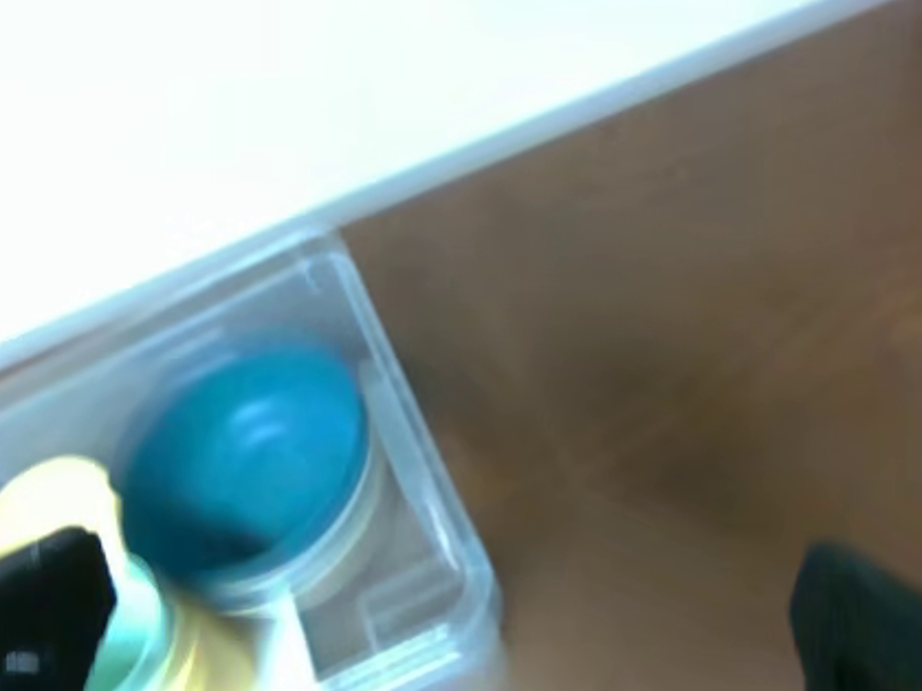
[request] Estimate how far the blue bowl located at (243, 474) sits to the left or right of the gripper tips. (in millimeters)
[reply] 140 mm left
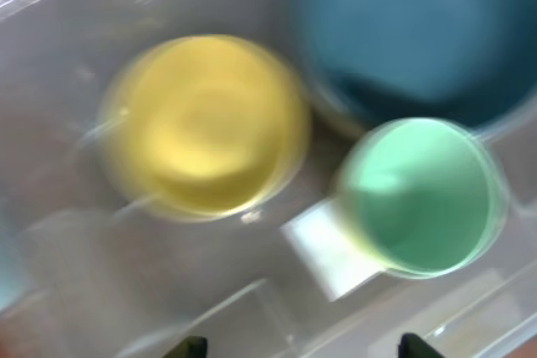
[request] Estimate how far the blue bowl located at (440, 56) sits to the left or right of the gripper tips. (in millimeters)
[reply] 109 mm right
